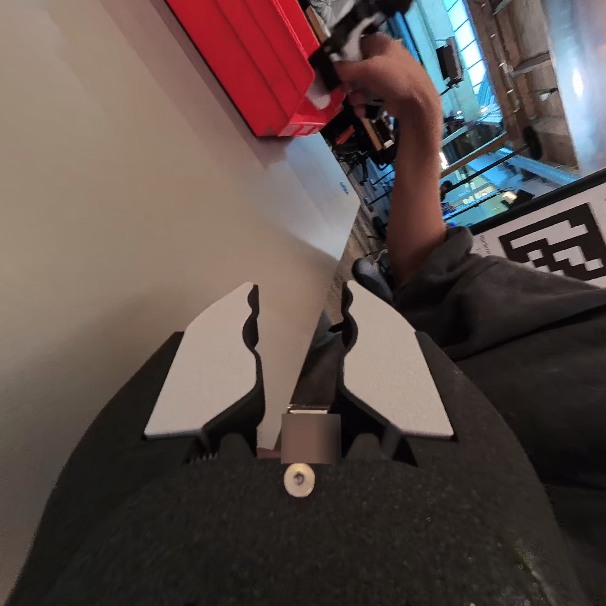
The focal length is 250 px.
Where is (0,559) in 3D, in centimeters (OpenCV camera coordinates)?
(-10.2, 8.7, 8.6)

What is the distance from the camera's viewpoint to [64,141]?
0.152 meters

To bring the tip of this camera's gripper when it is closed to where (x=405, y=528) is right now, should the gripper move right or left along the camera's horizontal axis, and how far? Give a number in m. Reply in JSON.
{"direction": "right", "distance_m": 0.019}

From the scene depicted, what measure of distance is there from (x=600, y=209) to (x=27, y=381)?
0.823 metres

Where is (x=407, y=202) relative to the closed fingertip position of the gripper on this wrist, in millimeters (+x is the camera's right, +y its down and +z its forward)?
(161, -144, 244)

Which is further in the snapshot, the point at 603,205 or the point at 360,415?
the point at 603,205

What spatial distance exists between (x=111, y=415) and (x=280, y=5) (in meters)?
0.609

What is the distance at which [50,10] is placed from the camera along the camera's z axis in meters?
0.177

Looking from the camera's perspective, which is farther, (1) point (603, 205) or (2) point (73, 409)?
(1) point (603, 205)

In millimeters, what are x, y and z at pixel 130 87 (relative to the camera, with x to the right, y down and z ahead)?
(-141, -176, 207)

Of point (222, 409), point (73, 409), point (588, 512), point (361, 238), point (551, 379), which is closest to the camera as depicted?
point (222, 409)

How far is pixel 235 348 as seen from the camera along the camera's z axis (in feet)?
0.277

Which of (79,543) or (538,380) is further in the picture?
(538,380)

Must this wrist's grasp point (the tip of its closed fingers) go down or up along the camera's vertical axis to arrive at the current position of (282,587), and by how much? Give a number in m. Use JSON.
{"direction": "down", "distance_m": 0.051}

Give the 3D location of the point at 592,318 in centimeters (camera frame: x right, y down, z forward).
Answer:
(30.4, 1.6, 26.6)

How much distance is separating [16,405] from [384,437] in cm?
13.9

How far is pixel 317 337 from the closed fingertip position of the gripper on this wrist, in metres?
0.267

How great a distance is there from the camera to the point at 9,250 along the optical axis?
0.116 metres

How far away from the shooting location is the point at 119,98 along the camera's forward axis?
194 millimetres

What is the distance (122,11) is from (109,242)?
0.824 ft

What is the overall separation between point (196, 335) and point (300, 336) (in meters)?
0.176

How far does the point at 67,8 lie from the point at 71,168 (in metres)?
0.149

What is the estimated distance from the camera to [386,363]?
0.259 ft

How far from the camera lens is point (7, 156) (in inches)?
5.03

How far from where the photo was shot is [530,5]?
3.677 metres

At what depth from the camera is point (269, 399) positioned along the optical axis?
0.200 metres

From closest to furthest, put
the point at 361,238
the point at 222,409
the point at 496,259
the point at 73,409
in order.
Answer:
the point at 222,409 < the point at 73,409 < the point at 496,259 < the point at 361,238
